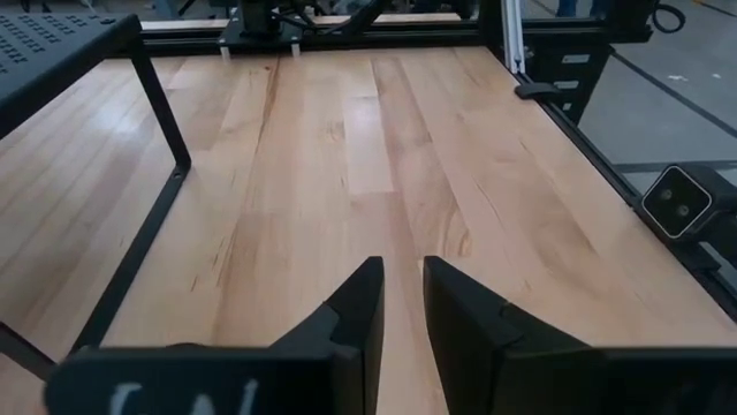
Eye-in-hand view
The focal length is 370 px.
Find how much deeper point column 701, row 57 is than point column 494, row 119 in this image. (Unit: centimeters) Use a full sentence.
The difference in camera distance, point column 701, row 57 minus point column 494, row 119, is 232.0 cm.
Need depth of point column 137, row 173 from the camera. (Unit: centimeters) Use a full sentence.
Point column 137, row 173 is at a depth of 35.9 cm.
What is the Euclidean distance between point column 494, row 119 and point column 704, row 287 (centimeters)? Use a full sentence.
Point column 494, row 119 and point column 704, row 287 sit about 25.7 cm from each other.
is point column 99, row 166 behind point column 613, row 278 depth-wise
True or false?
True.
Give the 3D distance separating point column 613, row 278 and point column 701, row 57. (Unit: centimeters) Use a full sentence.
Going straight from point column 613, row 278 to point column 701, row 57 covers 359.3 cm.
